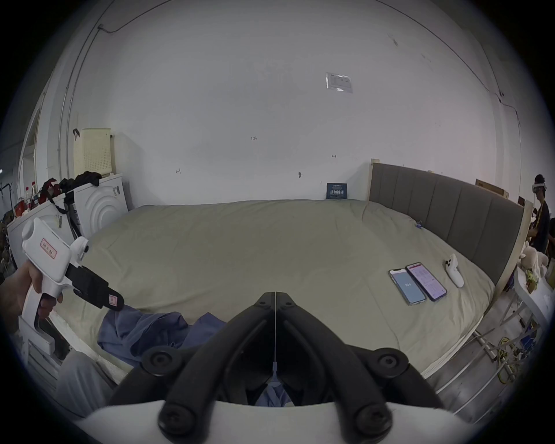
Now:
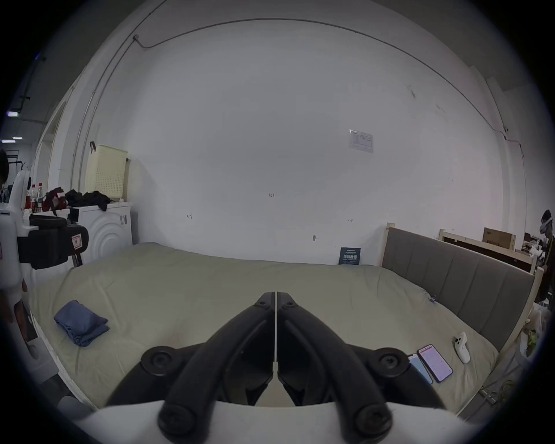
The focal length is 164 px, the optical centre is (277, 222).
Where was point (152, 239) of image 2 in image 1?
[145, 202]
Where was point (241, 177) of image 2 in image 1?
[223, 125]
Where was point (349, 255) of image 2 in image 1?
[335, 191]
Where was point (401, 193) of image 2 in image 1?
[385, 132]
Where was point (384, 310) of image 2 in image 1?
[369, 231]
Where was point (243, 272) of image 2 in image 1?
[233, 210]
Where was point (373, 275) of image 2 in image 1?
[359, 206]
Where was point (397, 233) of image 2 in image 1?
[381, 167]
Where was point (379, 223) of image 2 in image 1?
[363, 160]
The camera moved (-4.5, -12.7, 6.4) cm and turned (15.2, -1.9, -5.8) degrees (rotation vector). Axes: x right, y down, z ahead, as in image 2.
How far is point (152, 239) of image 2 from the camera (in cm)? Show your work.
In image 1: (145, 202)
Lens distortion: too large to triangulate
Depth by eye: about 121.0 cm
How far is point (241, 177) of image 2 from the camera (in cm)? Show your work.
In image 1: (223, 125)
Lens distortion: too large to triangulate
Depth by eye: about 114.6 cm
